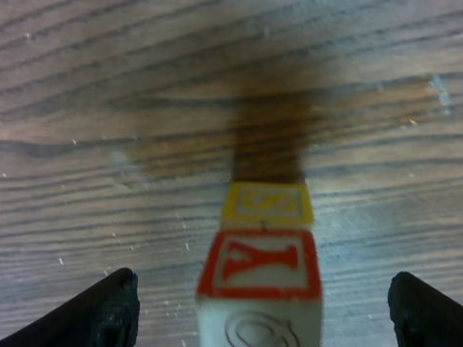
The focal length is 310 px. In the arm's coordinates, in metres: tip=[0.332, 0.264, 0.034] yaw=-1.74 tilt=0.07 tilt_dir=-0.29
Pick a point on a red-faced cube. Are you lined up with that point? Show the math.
Red-faced cube: pixel (259, 303)
Where the gripper would land: (270, 222)
Gap right in the image ≈ -0.002 m
Gap up in the image ≈ 0.014 m (as if seen from straight overhead; perspective puts the point's pixel below the landing spot)
Image right, in the arm's axes = (cos(yaw), sin(yaw)) = (cos(-1.74), sin(-1.74)) = (-0.168, -0.986)
Image up, in the arm's axes = (-sin(yaw), cos(yaw)) = (0.986, -0.168)
Move = gap right × image right + gap up × image up = -0.002 × (-0.168, -0.986) + 0.014 × (0.986, -0.168) = (0.014, 0.000) m
New position = tip + move = (0.332, 0.264) + (0.014, 0.000) = (0.346, 0.264) m
Distance to move = √(0.014² + 0.000²) = 0.014 m
Lined up (within 0.02 m)? 0.014 < 0.02, so yes
